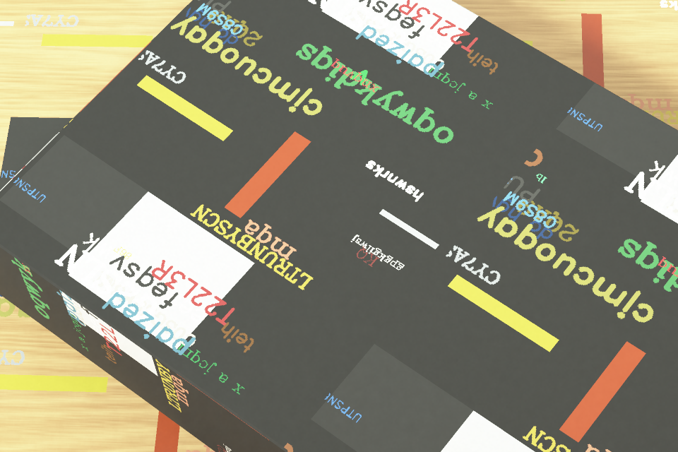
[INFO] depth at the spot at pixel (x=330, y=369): 603 mm
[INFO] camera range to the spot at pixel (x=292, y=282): 622 mm
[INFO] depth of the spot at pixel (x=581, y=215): 631 mm
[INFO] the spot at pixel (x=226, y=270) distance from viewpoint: 626 mm
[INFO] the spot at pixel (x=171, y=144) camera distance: 656 mm
